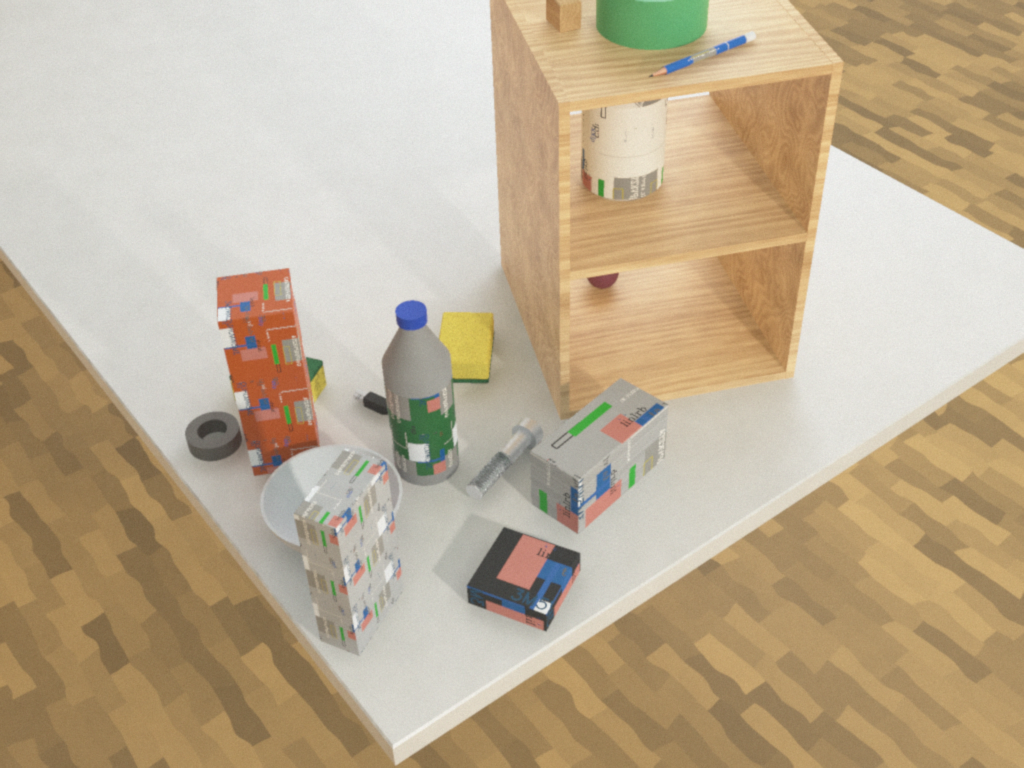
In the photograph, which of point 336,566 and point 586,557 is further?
point 586,557

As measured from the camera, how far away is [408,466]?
1298mm

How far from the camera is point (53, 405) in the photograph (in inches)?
103.11

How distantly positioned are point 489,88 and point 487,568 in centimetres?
96.2

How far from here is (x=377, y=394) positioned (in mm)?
1398

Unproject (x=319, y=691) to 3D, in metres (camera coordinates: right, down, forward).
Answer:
(-0.316, 0.504, 2.080)

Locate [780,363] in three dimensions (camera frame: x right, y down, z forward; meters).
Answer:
(0.301, -0.023, 1.422)

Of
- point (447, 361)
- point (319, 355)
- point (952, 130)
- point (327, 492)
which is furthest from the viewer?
point (952, 130)

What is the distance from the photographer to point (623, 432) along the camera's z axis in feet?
4.104

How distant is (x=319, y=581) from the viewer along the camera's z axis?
110.3cm

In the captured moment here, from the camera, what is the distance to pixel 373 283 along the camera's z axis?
1572 millimetres

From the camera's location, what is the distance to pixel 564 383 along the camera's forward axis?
134.5cm

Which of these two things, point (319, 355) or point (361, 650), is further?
point (319, 355)

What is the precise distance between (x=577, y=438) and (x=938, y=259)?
0.605 meters

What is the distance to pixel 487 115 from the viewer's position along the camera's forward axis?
186.6 cm

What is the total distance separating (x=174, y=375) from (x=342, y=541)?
48.8 cm

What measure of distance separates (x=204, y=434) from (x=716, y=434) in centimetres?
55.2
